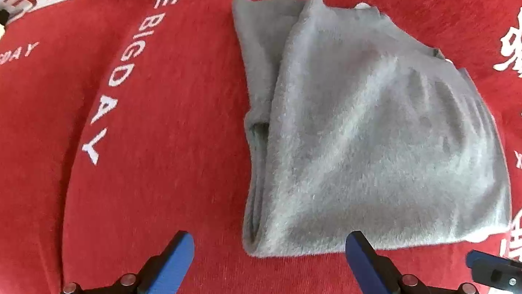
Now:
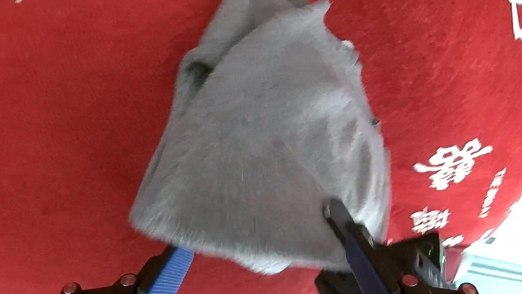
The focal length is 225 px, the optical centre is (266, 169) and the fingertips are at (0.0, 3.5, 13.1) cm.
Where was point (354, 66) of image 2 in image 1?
[381, 19]
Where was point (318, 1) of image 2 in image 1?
out of view
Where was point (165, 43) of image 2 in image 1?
[225, 124]
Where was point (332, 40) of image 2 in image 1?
[346, 14]
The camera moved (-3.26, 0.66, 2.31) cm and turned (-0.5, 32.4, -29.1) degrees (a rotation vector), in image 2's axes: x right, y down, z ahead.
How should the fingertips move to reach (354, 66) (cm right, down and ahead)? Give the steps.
In image 1: (381, 19)
Lens distortion: too large to triangulate
Depth ≈ 27.6 cm
Right of the camera ≈ 12.5 cm
Down from the camera ≈ -14.5 cm
Offset = (right, down, depth) - fingertips = (12.5, -14.5, 27.6) - (0.0, 3.5, 13.1) = (12.5, -18.0, 14.5) cm
Between the fingers? no
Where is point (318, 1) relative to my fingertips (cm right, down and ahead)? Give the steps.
In image 1: out of view, so can't triangulate
Depth ≈ 21.6 cm
Right of the camera ≈ 6.5 cm
Down from the camera ≈ -20.8 cm
Offset = (right, down, depth) - fingertips = (6.5, -20.8, 21.6) - (0.0, 3.5, 13.1) = (6.5, -24.3, 8.5) cm
Between the fingers? no
